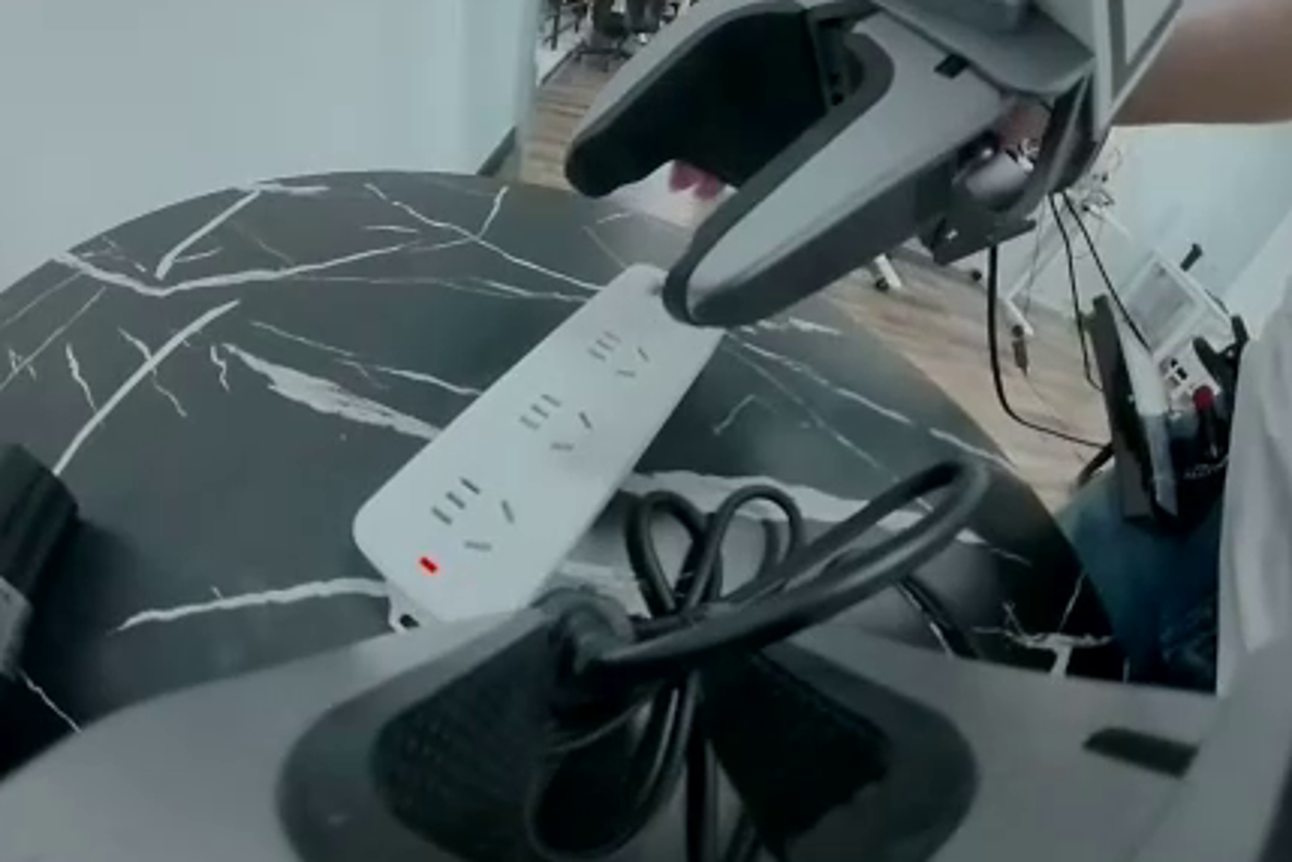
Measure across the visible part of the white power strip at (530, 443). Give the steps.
Actual size ~ 5.3 cm
Edge pixels: (483, 396), (598, 511)
Size in the image = sqrt((598 - 483)**2 + (511 - 396)**2) = 163 px
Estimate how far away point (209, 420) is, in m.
0.149
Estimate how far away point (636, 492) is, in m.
0.173
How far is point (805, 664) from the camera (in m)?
0.063
